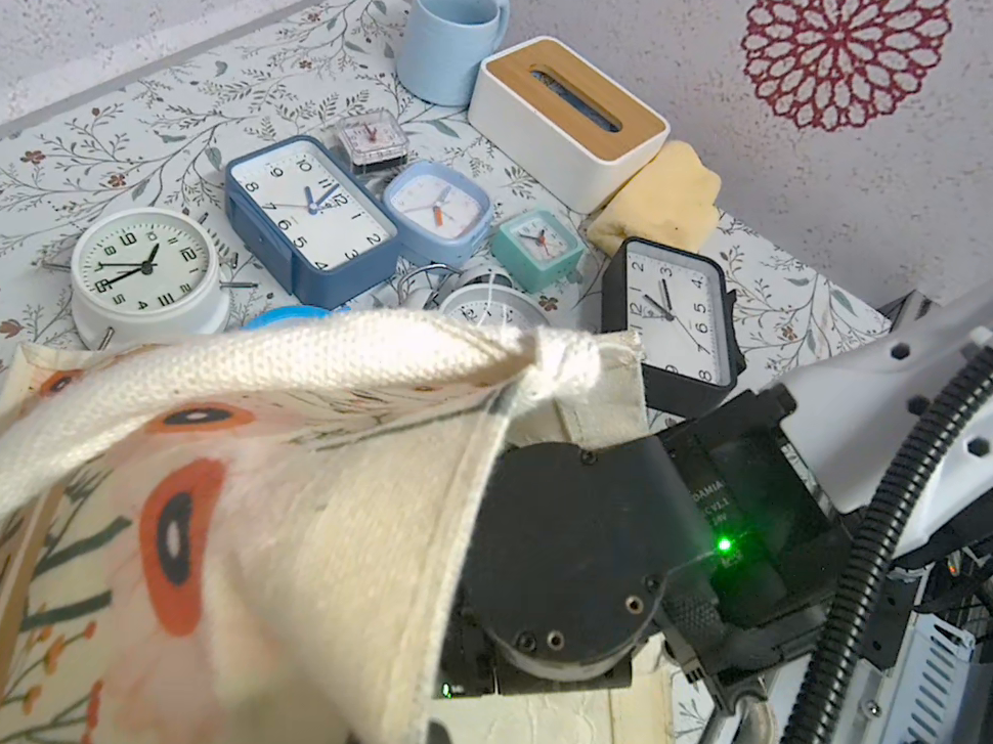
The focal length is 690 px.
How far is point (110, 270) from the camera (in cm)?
48.4
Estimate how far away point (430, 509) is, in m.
0.098
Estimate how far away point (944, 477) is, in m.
0.195
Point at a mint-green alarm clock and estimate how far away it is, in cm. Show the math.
Location: (541, 250)
Opposite edges: (513, 218), (563, 277)
Size in the image = √((563 - 513)² + (277 - 218)²) = 77 px
Physical size ≈ 6.9 cm
Distance = focal length · physical size / size in the image = 690 · 6.9 / 77 = 61.8 cm
